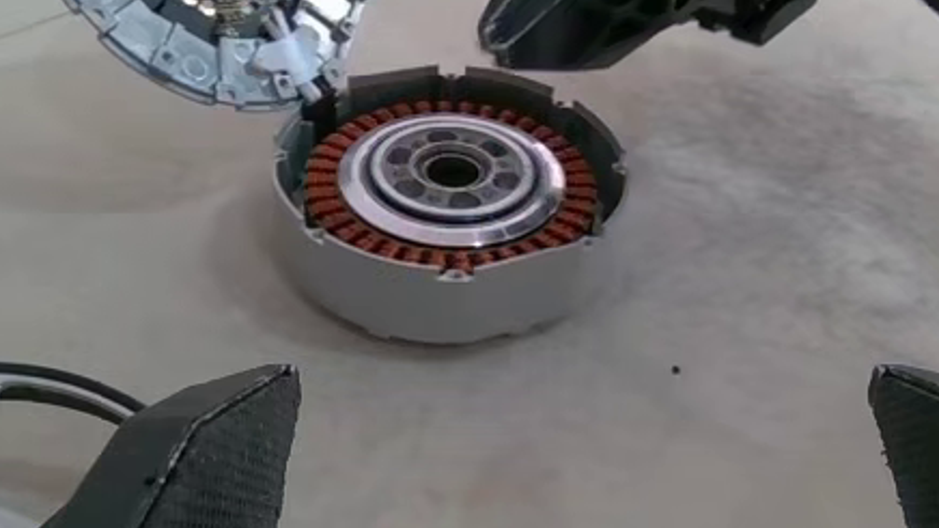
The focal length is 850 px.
> Estimate the round silver-grey motor housing located at (451, 199)'s real width, not how big it looks in the image. No need to be exact.
9 centimetres
